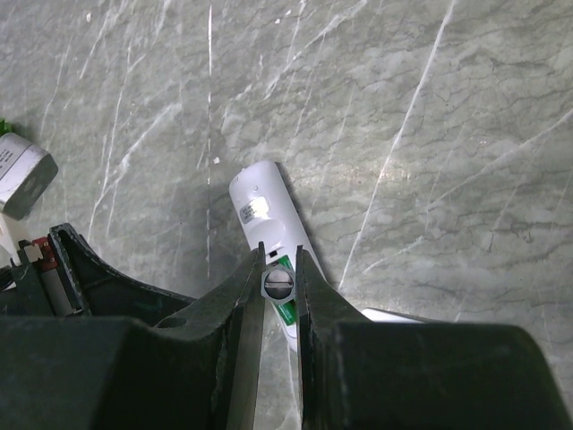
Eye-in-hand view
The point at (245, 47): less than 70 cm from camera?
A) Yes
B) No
A
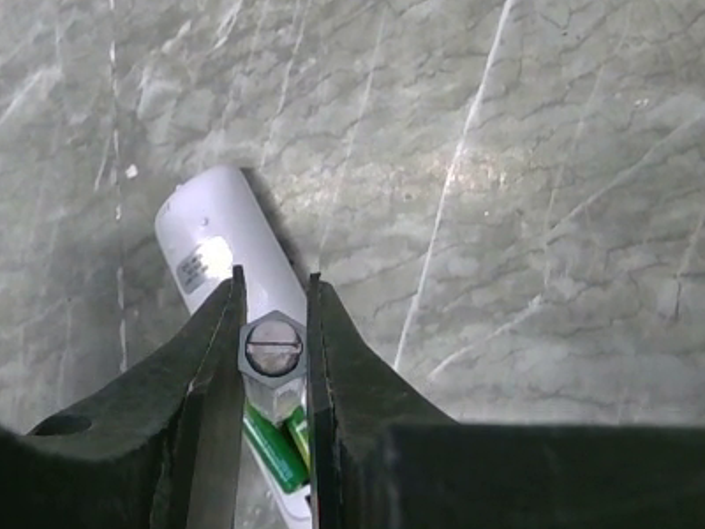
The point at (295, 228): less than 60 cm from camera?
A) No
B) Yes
B
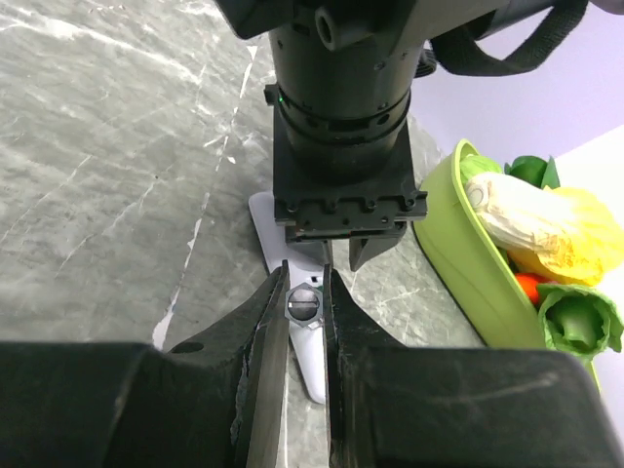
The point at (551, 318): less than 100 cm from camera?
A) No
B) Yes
B
